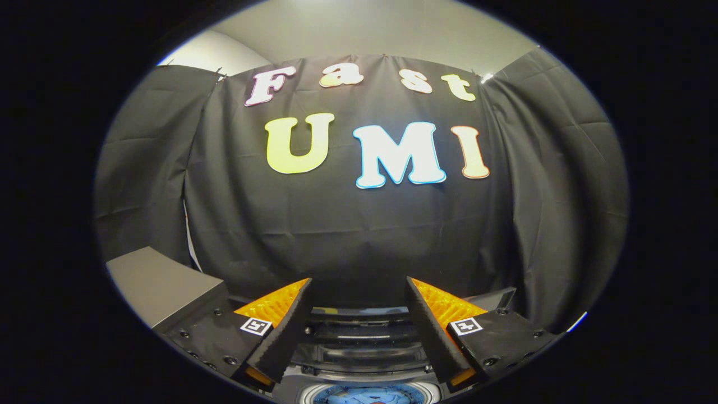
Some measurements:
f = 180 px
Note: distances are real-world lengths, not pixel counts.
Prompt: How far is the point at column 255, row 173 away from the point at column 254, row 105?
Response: 476 millimetres

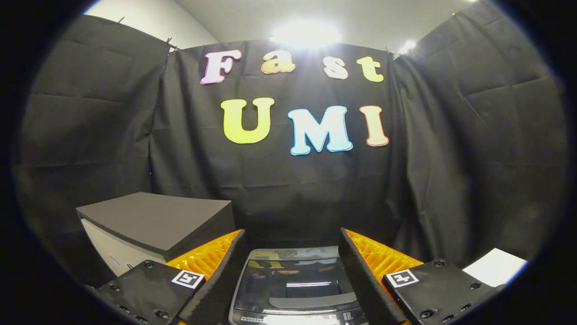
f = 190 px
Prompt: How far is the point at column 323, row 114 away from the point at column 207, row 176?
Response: 482 millimetres

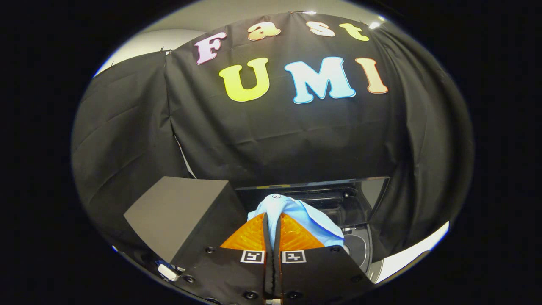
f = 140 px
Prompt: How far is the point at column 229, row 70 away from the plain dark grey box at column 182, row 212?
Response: 966 millimetres

